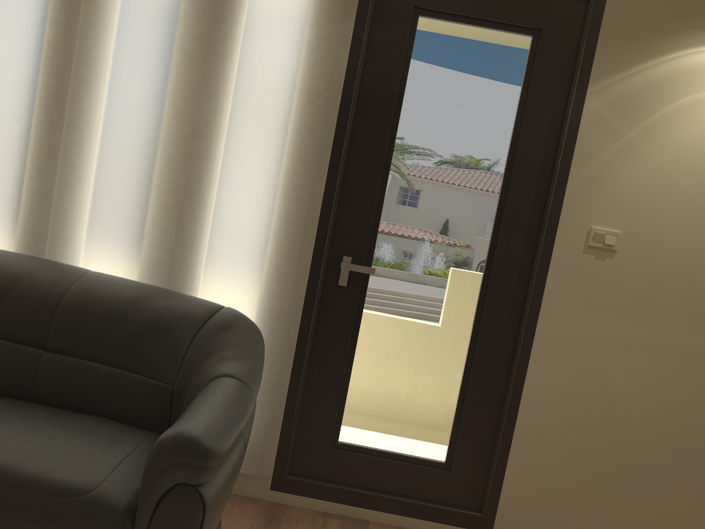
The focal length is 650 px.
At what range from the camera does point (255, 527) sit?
8.67 ft

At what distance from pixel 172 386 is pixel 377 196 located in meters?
1.15

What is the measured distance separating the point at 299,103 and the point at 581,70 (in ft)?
3.90

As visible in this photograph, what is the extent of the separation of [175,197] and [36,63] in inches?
32.2

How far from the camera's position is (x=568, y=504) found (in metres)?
2.84

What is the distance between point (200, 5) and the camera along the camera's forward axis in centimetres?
272

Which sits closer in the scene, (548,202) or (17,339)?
(17,339)

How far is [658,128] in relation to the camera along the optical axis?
2.70 m

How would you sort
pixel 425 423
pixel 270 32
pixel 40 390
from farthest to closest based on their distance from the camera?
pixel 425 423
pixel 270 32
pixel 40 390

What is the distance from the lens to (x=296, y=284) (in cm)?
279

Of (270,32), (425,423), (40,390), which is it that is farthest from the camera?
(425,423)

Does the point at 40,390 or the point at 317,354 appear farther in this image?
the point at 317,354

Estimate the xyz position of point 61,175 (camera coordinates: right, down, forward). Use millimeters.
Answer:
(-1259, -384, 2798)

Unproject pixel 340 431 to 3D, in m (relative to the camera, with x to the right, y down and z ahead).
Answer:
(-0.05, 0.75, 2.91)

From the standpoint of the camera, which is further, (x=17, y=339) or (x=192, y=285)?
(x=192, y=285)

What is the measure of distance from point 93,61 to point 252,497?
2.02 meters

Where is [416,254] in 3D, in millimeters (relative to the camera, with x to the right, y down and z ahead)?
(282, -45, 2838)

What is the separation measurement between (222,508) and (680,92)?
95.2 inches

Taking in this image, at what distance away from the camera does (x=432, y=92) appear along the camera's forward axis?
110 inches

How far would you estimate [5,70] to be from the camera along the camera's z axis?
9.10ft

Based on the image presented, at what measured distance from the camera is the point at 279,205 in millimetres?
2772

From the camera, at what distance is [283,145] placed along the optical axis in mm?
2750

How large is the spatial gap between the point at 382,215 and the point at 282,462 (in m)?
1.19
